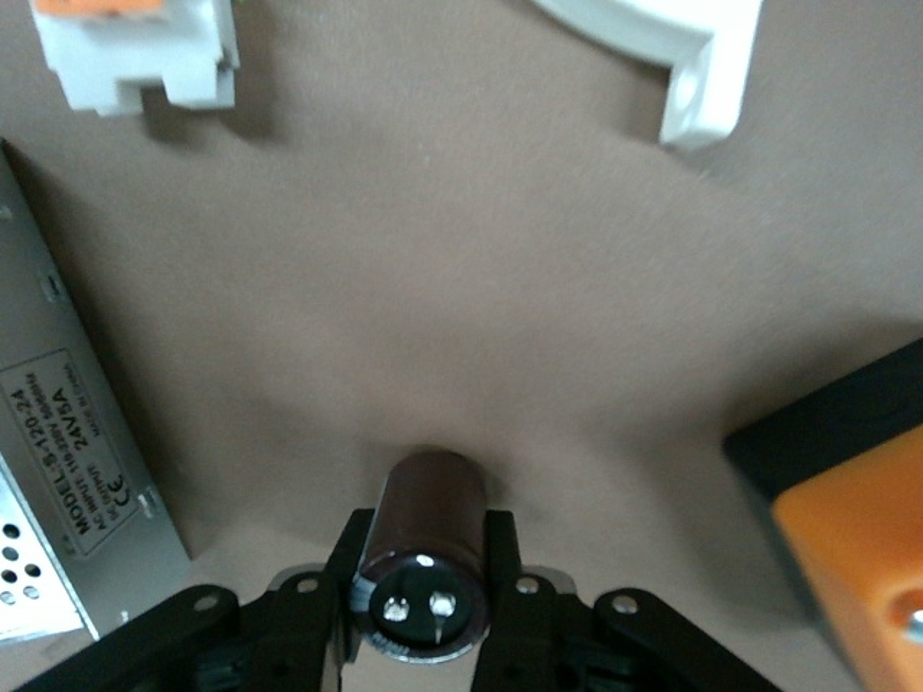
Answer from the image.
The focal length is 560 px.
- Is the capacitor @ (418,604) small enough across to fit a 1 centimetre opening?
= Nope
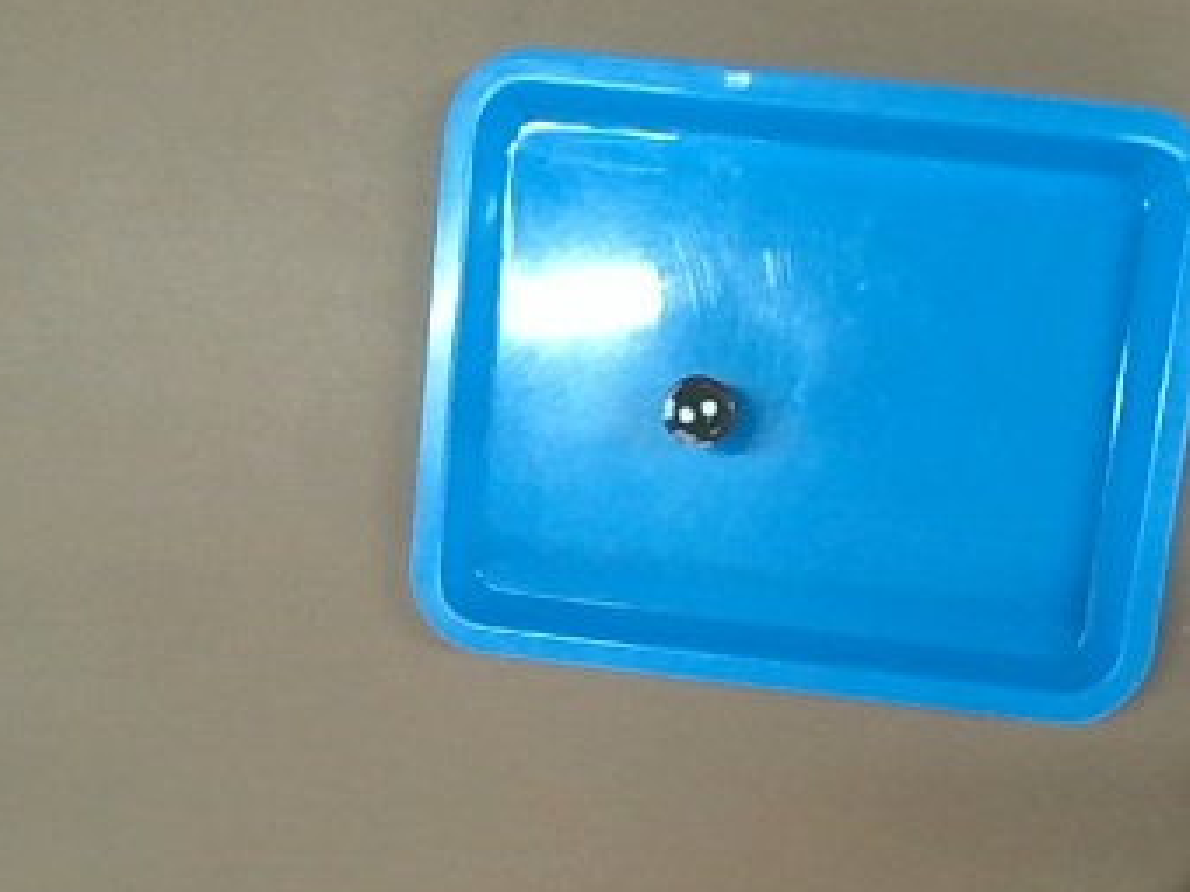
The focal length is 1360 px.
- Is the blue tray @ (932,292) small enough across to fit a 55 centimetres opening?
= Yep
